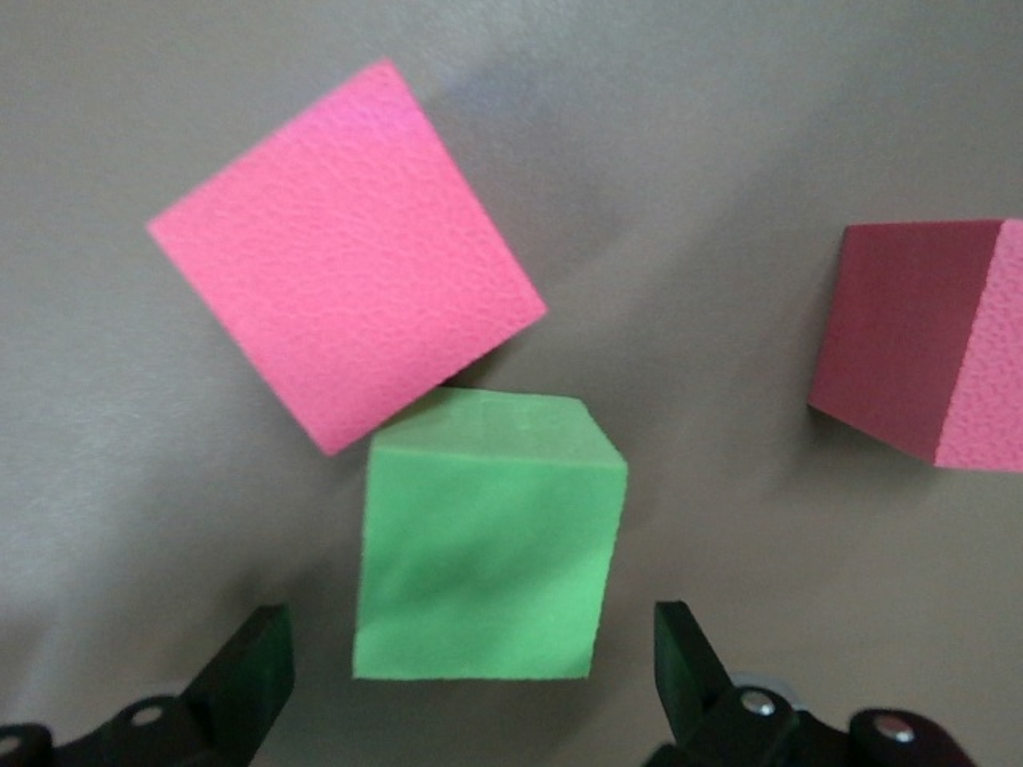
Input: How wide must the gripper open to fit around the pink block seen at (342,248) (inches)?
Output: A gripper closing on the pink block seen at (342,248) needs an opening of about 2.1 inches.
Input: How far into the scene is the pink block seen at (342,248), counting from the camera (inches)?
Output: The camera is separated from the pink block seen at (342,248) by 4.6 inches.
Input: Find the distance between the pink block seen at (342,248) and the green block seen at (496,494). In inches, please.
Output: The real-world distance between the pink block seen at (342,248) and the green block seen at (496,494) is approximately 2.2 inches.
